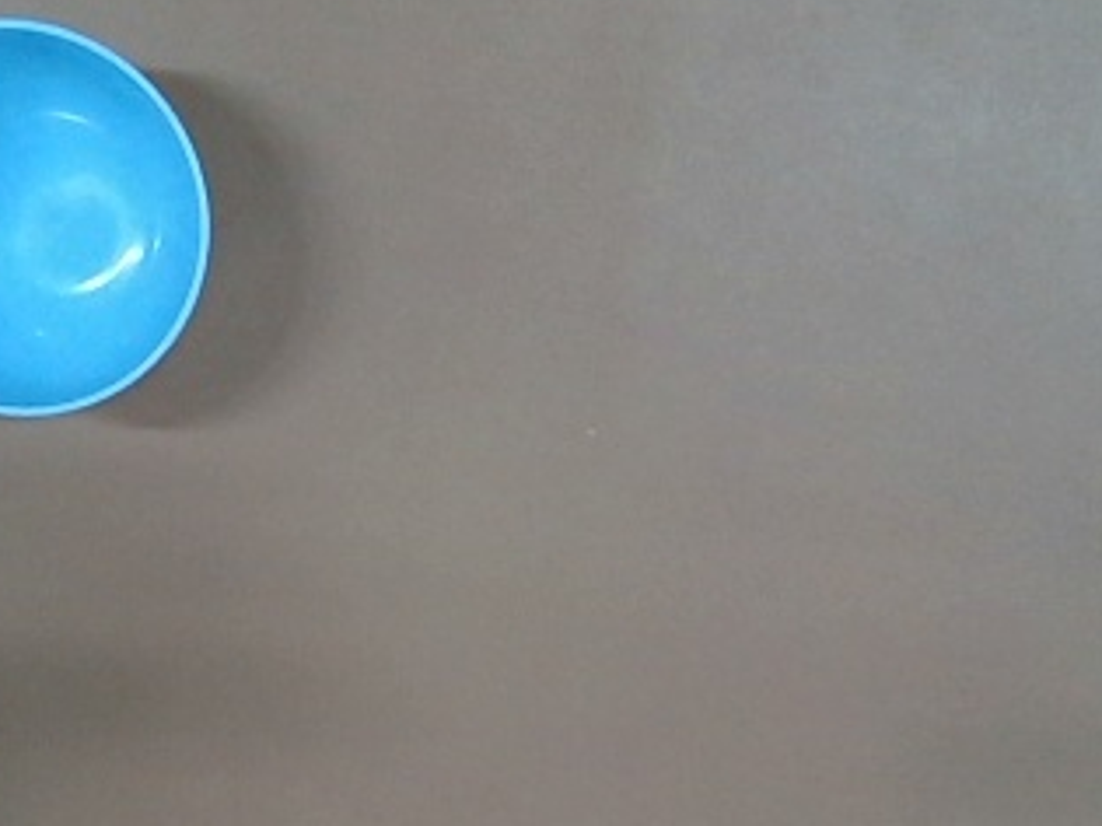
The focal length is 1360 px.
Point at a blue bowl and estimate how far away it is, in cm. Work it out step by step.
Position in the image: (12, 180)
Edges: (15, 22), (15, 414)
Size in pixels = 414 - 22 = 392 px
Physical size ~ 13.4 cm
Depth = focal length * physical size / size in pixels = 1360 * 13.4 / 392 = 46.5 cm
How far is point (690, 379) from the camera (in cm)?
53.0
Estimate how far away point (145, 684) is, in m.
0.56
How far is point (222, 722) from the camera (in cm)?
55.9
